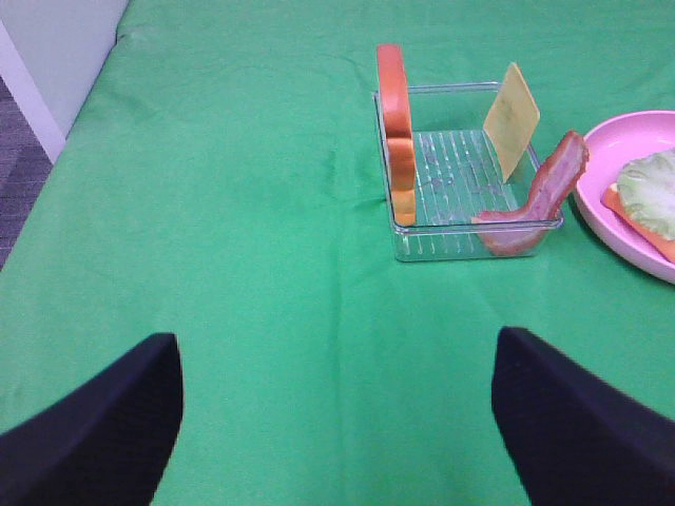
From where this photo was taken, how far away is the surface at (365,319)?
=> The photo places the surface at (365,319) at a depth of 41.0 centimetres.
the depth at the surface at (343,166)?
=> Measured from the camera, the surface at (343,166) is 52.5 centimetres away.
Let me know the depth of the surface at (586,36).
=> The camera sees the surface at (586,36) at a depth of 67.1 centimetres.
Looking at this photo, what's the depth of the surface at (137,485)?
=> The surface at (137,485) sits 9.6 centimetres from the camera.
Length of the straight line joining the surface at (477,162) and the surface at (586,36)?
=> The estimated distance from the surface at (586,36) to the surface at (477,162) is 29.4 centimetres.
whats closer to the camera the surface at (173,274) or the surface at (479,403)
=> The nearer to the camera, of the surface at (173,274) and the surface at (479,403), is the surface at (479,403).
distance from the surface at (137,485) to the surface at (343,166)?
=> As the crow flies, the surface at (137,485) to the surface at (343,166) is 44.5 centimetres.
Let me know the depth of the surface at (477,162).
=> From the lens, the surface at (477,162) is about 52.3 centimetres away.
